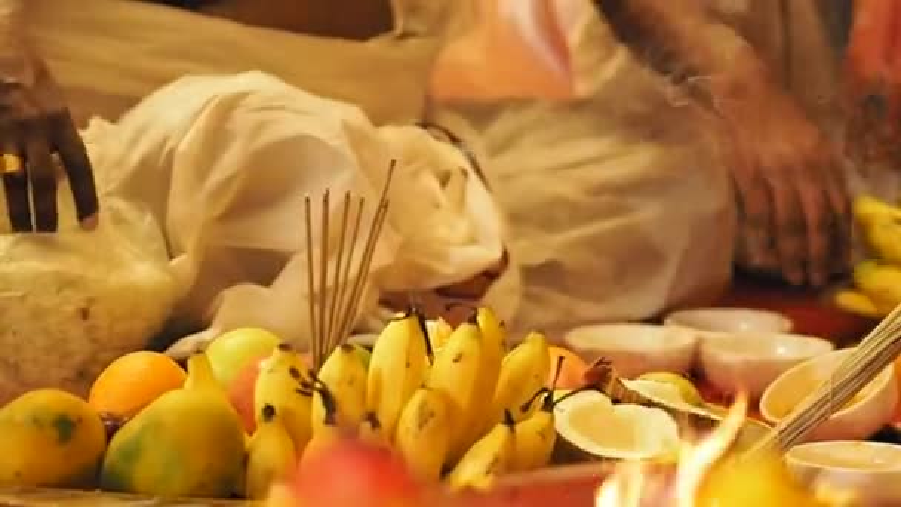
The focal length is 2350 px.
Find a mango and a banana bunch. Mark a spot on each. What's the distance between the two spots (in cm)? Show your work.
Mango: pixel (180, 442), depth ≈ 176.1 cm
Banana bunch: pixel (411, 403), depth ≈ 173.8 cm
Difference across the image ≈ 17.6 cm
Depth difference = 176.1 - 173.8 = 2.3 cm
Total distance = √(difference across the image² + depth difference²) = √(17.6² + 2.3²) = 17.7 cm
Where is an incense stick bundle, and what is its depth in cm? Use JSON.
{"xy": [344, 272], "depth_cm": 222.0}
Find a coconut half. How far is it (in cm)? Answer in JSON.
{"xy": [612, 430], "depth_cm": 189.6}
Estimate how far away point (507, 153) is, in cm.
245.0
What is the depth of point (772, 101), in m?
2.525
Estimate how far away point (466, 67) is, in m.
2.424
